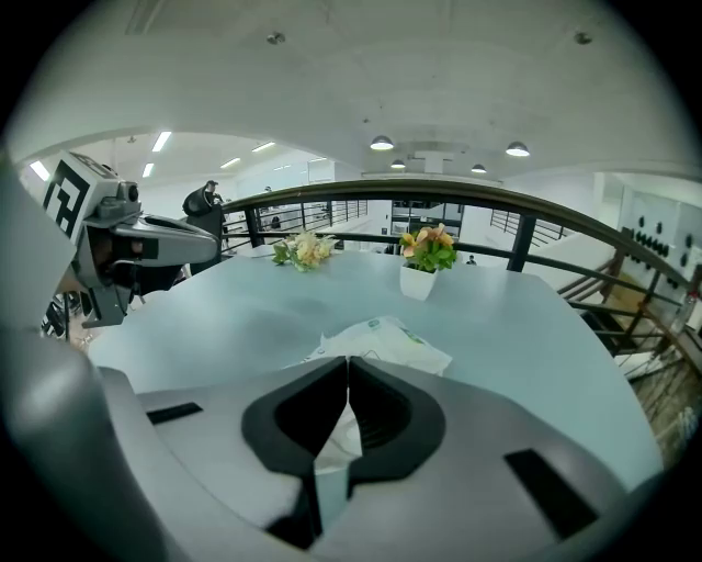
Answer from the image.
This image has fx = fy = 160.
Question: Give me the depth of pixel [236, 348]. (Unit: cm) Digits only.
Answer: 21.2

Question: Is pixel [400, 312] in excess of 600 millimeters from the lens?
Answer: no

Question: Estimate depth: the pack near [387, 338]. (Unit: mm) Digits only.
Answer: 188

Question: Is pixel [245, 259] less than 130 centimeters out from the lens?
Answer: yes

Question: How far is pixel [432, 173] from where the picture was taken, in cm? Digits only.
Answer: 498.0

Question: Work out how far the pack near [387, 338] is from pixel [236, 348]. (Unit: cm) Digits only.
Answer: 22.4

